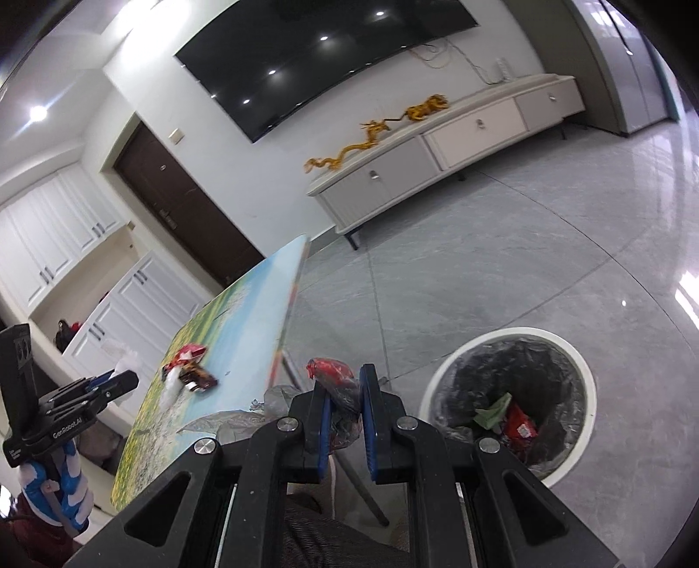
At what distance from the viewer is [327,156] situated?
1387 millimetres

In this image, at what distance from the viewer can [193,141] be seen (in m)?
1.260

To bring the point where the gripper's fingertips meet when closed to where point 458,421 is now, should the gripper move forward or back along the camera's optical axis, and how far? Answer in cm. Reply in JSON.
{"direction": "forward", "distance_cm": 22.1}

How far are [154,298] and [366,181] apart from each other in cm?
205.8

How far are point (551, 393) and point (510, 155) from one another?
1.501 m

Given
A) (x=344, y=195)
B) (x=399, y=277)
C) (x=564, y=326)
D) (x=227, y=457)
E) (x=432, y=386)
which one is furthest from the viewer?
(x=344, y=195)

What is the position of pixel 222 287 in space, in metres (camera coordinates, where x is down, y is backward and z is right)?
(-0.182, -2.672, -1.314)

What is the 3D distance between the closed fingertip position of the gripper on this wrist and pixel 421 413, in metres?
0.270

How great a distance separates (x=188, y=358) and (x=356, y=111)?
1.458 meters

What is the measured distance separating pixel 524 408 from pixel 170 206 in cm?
291.8

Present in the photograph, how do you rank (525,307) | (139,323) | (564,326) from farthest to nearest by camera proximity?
(139,323) → (525,307) → (564,326)

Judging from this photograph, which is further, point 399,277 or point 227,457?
point 399,277

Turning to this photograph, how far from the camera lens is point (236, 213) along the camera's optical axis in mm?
1608

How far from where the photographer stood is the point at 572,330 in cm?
48.4

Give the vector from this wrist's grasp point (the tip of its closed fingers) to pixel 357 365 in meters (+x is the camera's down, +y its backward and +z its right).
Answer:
(0.164, -0.745, 0.040)

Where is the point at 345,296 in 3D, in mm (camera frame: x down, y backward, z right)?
(-35, -1194, 3)

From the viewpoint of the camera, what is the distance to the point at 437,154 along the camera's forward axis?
1.125 meters

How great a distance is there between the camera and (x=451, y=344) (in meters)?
0.705

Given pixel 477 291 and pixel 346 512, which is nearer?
pixel 346 512

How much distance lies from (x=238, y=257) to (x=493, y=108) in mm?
2446

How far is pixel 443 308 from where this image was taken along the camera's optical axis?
81.3cm

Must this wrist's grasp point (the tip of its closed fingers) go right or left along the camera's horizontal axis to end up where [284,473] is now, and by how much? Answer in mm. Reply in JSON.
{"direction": "left", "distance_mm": 19}

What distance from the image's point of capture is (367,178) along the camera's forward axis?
1200 mm

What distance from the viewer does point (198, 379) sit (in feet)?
1.089

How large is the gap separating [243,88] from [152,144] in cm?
145.0

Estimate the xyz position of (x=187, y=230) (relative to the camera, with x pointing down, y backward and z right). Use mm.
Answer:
(-744, -2292, -1580)

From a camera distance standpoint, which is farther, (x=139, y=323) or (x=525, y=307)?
(x=139, y=323)
